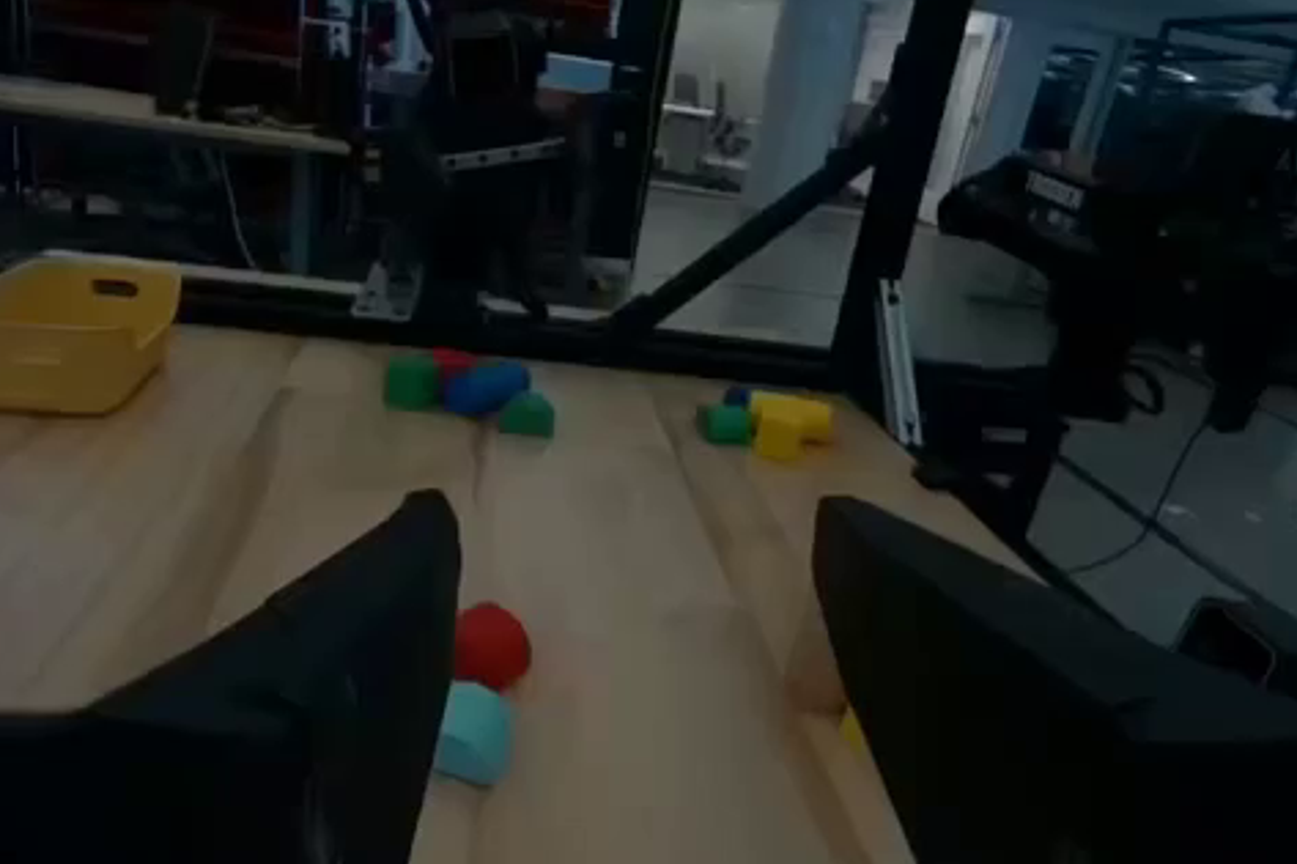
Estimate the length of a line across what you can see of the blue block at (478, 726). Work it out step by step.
Physical size ≈ 3.2 cm
Edge pixels: (468, 780), (486, 688)
Size in the image = sqrt((486 - 468)^2 + (780 - 688)^2) = 94 px
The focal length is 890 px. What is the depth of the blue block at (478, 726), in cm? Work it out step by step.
Distance from the camera = focal length * physical size / size in the image = 890 * 3.2 / 94 = 30.3 cm
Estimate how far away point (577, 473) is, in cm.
56.3
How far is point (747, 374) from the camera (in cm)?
81.0
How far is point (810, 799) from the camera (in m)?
0.329
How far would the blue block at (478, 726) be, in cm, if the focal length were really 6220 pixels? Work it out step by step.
Distance from the camera = focal length * physical size / size in the image = 6220 * 3.2 / 94 = 211.7 cm
